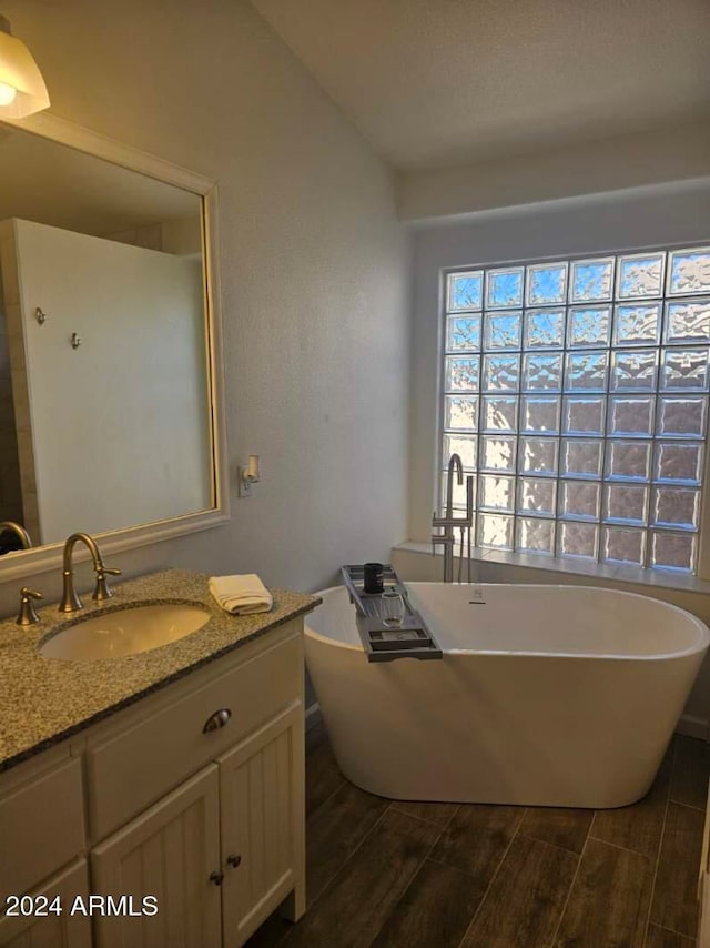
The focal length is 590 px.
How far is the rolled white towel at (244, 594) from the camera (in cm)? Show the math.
Edge pixels: (211, 597), (270, 592)
True size ≈ 15.3 cm
Apparent size = √((270 - 211)² + (597 - 592)²) = 59 px
Distance from the camera = focal length · true size / apparent size = 590 · 15.3 / 59 = 153.0 cm
